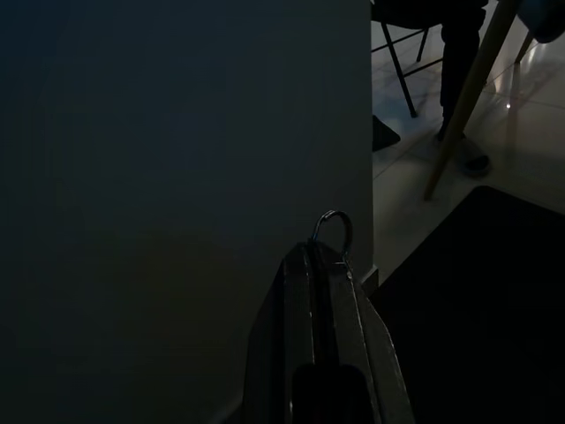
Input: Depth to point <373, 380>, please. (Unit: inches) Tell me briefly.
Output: 2.5 in.
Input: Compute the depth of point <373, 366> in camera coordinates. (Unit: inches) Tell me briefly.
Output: 2.6 in.
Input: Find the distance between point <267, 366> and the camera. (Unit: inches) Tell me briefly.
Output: Maybe 2.7 in.
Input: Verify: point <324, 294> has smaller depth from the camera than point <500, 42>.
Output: yep
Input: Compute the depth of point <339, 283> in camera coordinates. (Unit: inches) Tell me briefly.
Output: I'd say 3.3 in.
